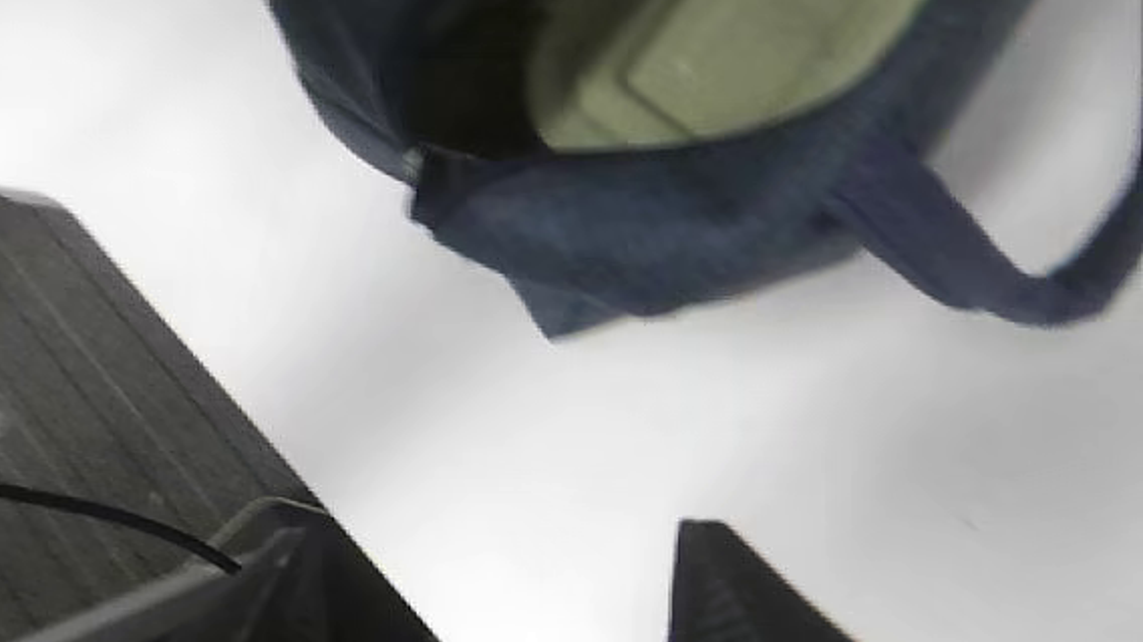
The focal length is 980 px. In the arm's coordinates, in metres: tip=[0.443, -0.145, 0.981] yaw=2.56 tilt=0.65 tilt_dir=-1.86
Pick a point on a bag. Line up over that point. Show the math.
Bag: pixel (661, 238)
Going straight down, the gripper lands at: (612, 576)
Offset right in the picture ≈ 0.021 m
Offset up in the picture ≈ 0.061 m
Picture right, in the arm's axes = (cos(yaw), sin(yaw)) = (cos(2.56), sin(2.56)) = (-0.836, 0.549)
Picture up, in the arm's axes = (-sin(yaw), cos(yaw)) = (-0.549, -0.836)
Move = offset right × picture right + offset up × picture up = 0.021 × (-0.836, 0.549) + 0.061 × (-0.549, -0.836) = (-0.051, -0.039) m
New position = tip + move = (0.443, -0.145) + (-0.051, -0.039) = (0.392, -0.184) m
Distance to move = √((-0.051)² + (-0.039)²) = 0.064 m
Lined up already (within 0.02 m)? 0.064 ≥ 0.02, so no
